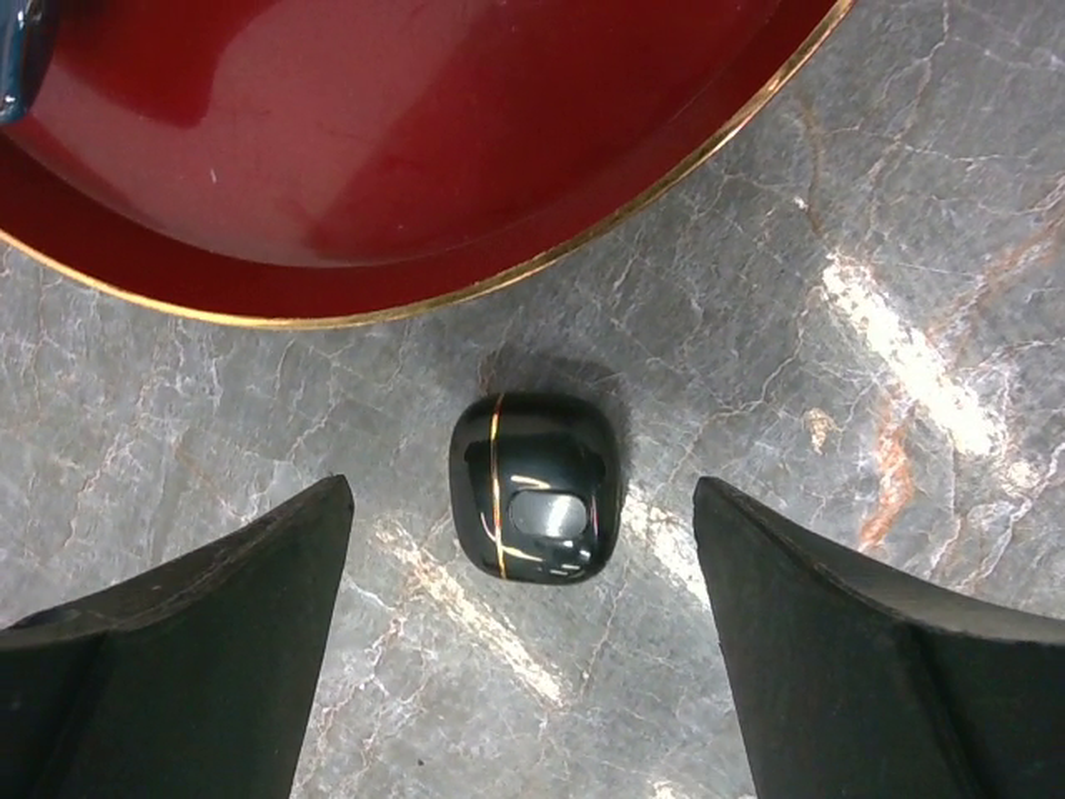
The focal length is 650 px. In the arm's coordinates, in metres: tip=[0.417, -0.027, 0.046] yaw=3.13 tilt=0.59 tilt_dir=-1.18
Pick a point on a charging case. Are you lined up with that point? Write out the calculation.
Charging case: pixel (533, 486)
Going straight down, the gripper lands at: (533, 470)
Error right in the image ≈ 0.000 m
Error up in the image ≈ -0.004 m
Image right, in the arm's axes = (cos(yaw), sin(yaw)) = (cos(3.13), sin(3.13)) = (-1.000, 0.012)
Image up, in the arm's axes = (-sin(yaw), cos(yaw)) = (-0.012, -1.000)
Move = error right · image right + error up · image up = 0.000 · (-1.000, 0.012) + (-0.004) · (-0.012, -1.000) = (0.000, 0.004) m
Goal = tip + move = (0.417, -0.027) + (0.000, 0.004) = (0.417, -0.023) m
Distance to move = √(0.000² + 0.004²) = 0.004 m
Lined up (within 0.02 m)? 0.004 < 0.02, so yes
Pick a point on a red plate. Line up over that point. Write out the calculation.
Red plate: pixel (418, 150)
Going straight down, the gripper lands at: (533, 470)
Error right in the image ≈ -0.033 m
Error up in the image ≈ 0.075 m
Image right, in the arm's axes = (cos(yaw), sin(yaw)) = (cos(3.13), sin(3.13)) = (-1.000, 0.012)
Image up, in the arm's axes = (-sin(yaw), cos(yaw)) = (-0.012, -1.000)
Move = error right · image right + error up · image up = -0.033 · (-1.000, 0.012) + 0.075 · (-0.012, -1.000) = (0.032, -0.075) m
Goal = tip + move = (0.417, -0.027) + (0.032, -0.075) = (0.449, -0.102) m
Distance to move = √(0.032² + (-0.075)²) = 0.082 m
Lined up already (within 0.02 m)? 0.082 ≥ 0.02, so no
